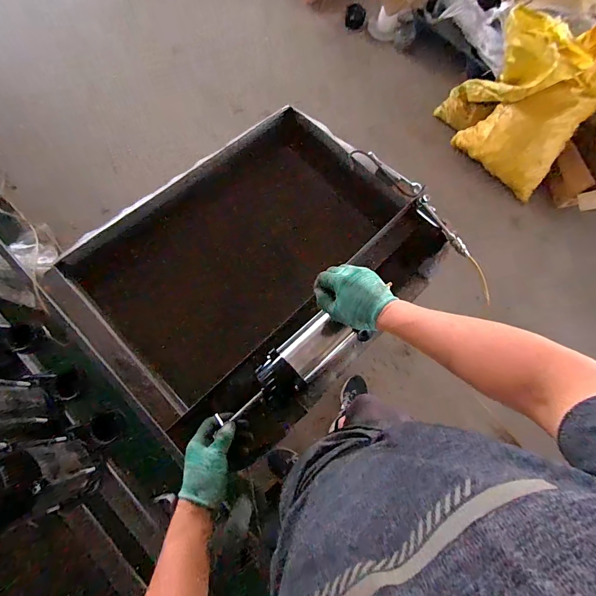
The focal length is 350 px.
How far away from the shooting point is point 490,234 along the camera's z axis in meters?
1.990

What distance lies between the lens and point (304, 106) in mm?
1987

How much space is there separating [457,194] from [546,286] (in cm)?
70.7

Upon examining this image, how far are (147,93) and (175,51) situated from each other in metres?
0.314

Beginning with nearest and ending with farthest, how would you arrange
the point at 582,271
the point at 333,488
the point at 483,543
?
the point at 483,543 < the point at 333,488 < the point at 582,271

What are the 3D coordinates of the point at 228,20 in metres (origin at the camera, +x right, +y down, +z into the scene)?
(-0.405, -1.616, 2.048)

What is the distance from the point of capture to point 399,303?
526 mm

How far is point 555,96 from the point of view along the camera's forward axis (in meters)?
1.486

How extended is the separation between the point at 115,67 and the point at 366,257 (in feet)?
6.234

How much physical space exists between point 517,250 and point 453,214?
1.299ft

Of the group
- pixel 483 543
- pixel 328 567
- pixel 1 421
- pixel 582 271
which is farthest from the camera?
pixel 582 271

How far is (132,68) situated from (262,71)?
68.9 cm

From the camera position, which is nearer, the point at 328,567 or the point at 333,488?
the point at 328,567

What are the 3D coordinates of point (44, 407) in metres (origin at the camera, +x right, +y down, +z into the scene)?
(-0.429, 0.185, 0.593)

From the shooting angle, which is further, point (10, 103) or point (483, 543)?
point (10, 103)

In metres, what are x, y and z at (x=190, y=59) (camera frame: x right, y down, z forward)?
(-0.590, -1.311, 1.929)

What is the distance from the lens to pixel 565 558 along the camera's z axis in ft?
0.641

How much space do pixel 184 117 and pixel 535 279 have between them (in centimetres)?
212.7

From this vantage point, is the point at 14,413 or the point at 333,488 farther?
the point at 14,413

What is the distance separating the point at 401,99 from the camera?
189.9 centimetres

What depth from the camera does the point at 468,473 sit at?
0.918 ft

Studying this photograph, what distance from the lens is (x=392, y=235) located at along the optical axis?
829 millimetres

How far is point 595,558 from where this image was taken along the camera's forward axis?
0.626ft
